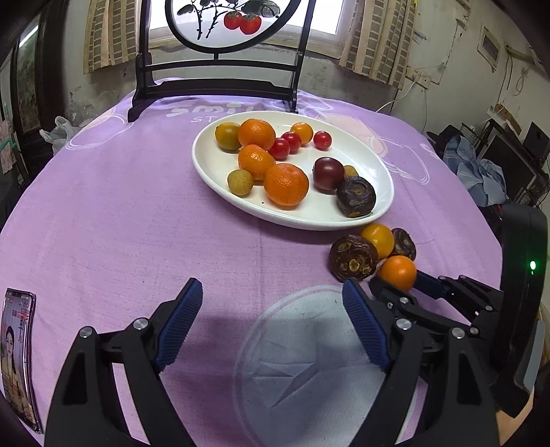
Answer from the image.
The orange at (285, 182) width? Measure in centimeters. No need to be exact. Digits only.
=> 4
